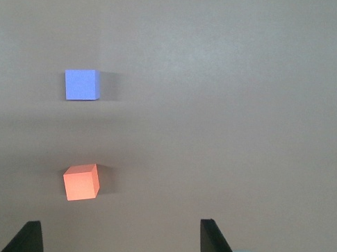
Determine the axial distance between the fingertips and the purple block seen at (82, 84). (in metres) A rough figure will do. 0.39 m
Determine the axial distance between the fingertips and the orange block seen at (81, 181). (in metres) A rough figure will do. 0.41 m
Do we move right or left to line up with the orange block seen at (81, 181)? left
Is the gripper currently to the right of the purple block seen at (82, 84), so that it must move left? yes
